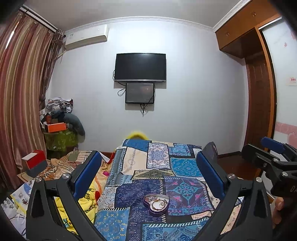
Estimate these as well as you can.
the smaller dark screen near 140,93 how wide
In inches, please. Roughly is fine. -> approximately 15 inches
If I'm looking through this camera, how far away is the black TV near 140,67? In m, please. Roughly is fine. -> approximately 1.48 metres
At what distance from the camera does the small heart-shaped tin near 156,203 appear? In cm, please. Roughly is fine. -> approximately 34 centimetres
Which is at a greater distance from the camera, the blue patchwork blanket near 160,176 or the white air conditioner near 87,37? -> the white air conditioner
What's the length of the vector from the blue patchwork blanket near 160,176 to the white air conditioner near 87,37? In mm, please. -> approximately 2113 millimetres
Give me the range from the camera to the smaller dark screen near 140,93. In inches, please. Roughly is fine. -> approximately 60 inches
